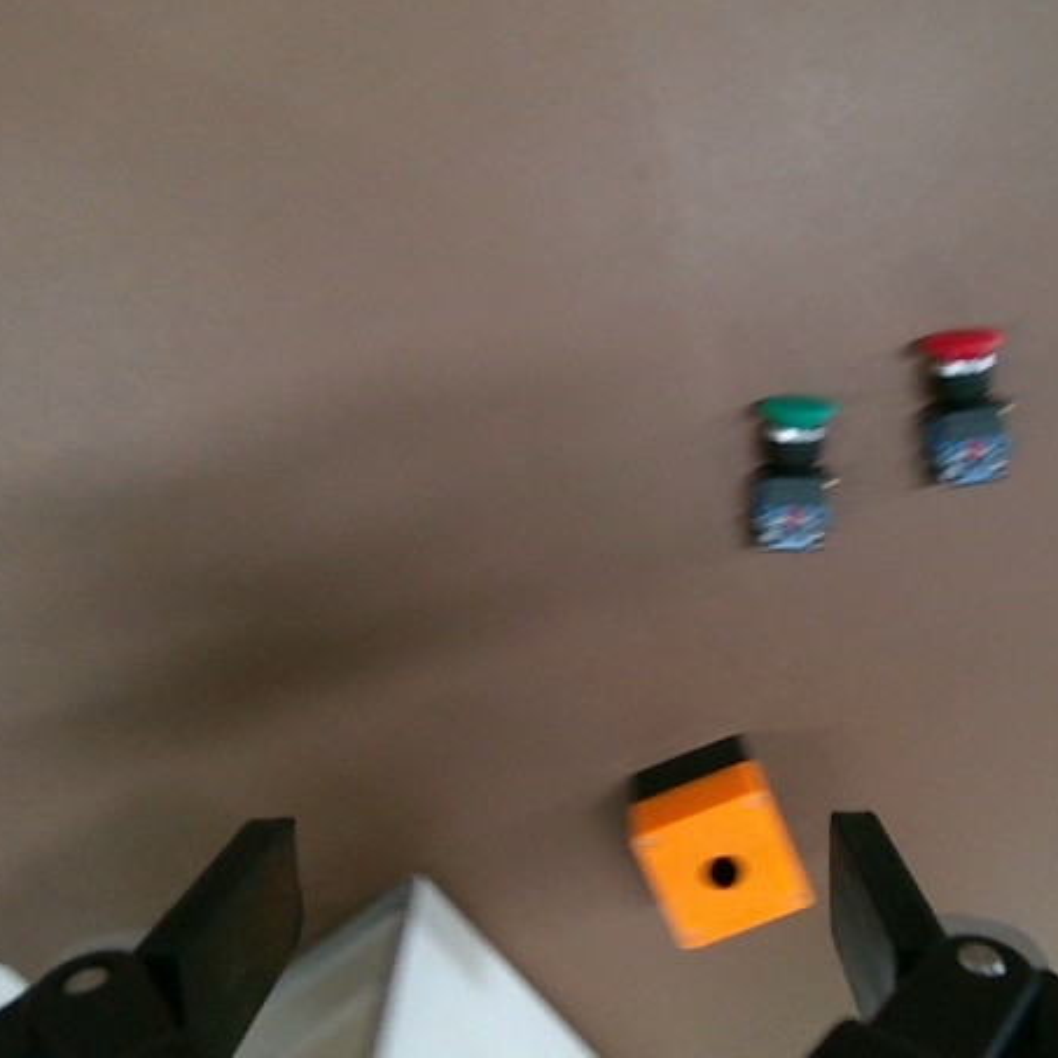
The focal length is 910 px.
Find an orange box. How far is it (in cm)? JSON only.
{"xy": [708, 837], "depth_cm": 47.7}
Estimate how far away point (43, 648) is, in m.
0.501
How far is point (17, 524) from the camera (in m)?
0.483
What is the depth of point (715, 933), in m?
0.491
